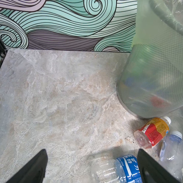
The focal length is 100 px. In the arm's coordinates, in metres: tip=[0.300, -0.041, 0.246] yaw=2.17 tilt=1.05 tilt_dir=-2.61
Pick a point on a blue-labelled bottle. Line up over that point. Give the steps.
Blue-labelled bottle: at (122, 168)
Spot straight below the gripper: (82, 160)
Offset right in the image ≈ 0.102 m
Offset up in the image ≈ -0.017 m
Image right, in the arm's axes = (cos(yaw), sin(yaw)) = (cos(2.17), sin(2.17)) = (-0.564, 0.826)
Image up, in the arm's axes = (-sin(yaw), cos(yaw)) = (-0.826, -0.564)
Move = offset right · image right + offset up · image up = 0.102 · (-0.564, 0.826) + (-0.017) · (-0.826, -0.564) = (-0.043, 0.094) m
New position = tip + move = (0.300, -0.041) + (-0.043, 0.094) = (0.257, 0.053) m
Distance to move = √((-0.043)² + 0.094²) = 0.103 m
Lined up before the move (within 0.02 m)? 0.103 ≥ 0.02, so no
